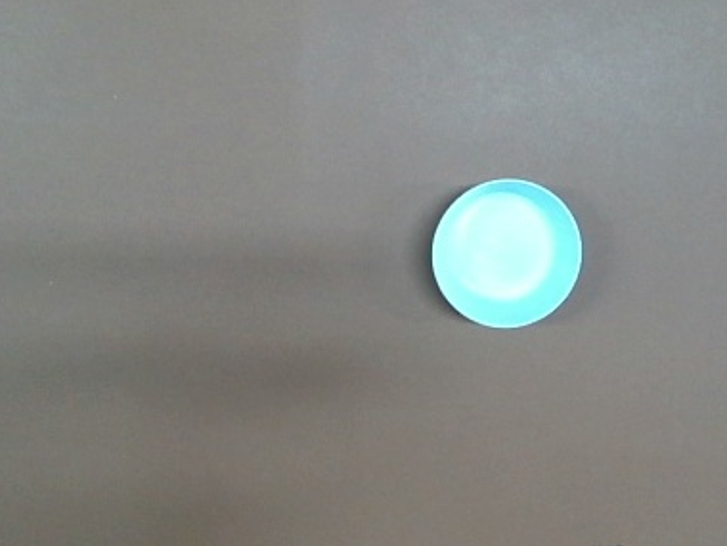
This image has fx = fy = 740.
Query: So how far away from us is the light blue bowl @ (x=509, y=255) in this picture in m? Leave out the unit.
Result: 0.629
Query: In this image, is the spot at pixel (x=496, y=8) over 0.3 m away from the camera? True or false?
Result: true
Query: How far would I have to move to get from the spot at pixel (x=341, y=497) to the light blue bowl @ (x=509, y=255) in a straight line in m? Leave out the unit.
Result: 0.272
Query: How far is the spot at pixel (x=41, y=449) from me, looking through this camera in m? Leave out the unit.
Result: 0.699
